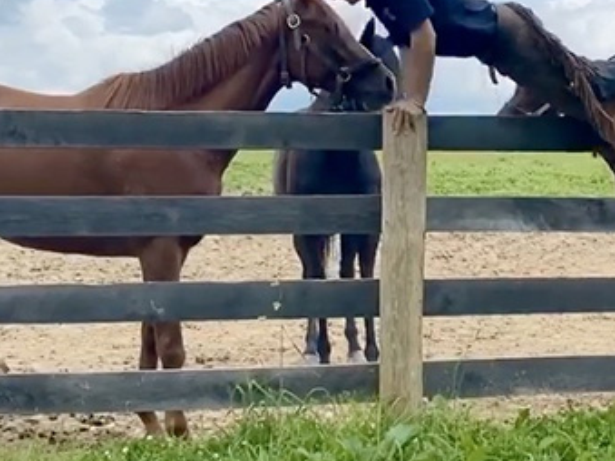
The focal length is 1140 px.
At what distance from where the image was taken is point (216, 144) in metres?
5.02

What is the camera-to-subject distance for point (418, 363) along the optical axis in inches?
198

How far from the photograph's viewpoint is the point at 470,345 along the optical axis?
8.23 metres

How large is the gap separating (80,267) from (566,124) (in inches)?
289

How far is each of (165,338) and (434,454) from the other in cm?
174

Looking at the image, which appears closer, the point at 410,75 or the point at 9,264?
the point at 410,75

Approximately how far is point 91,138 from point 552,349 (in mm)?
4301

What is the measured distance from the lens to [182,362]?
18.6ft

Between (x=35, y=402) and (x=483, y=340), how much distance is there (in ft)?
13.8

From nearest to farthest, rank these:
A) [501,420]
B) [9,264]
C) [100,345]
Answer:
1. [501,420]
2. [100,345]
3. [9,264]

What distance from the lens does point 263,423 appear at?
467 centimetres

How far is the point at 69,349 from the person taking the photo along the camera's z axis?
8.17 meters

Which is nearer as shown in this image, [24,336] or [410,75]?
[410,75]

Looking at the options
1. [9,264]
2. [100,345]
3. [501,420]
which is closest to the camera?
[501,420]

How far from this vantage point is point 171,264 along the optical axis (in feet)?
18.6

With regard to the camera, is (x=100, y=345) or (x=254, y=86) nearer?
(x=254, y=86)

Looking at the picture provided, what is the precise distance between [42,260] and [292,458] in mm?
8186

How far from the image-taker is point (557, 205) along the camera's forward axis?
5.16 metres

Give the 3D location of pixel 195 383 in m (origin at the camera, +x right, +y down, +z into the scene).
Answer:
(-0.49, 0.67, 5.04)

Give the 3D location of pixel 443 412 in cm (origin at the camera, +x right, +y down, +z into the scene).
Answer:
(57, 76, 479)

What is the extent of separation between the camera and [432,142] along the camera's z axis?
5090mm

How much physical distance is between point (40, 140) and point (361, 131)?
139 cm

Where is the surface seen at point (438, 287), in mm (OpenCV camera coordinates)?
(581, 254, 5072)
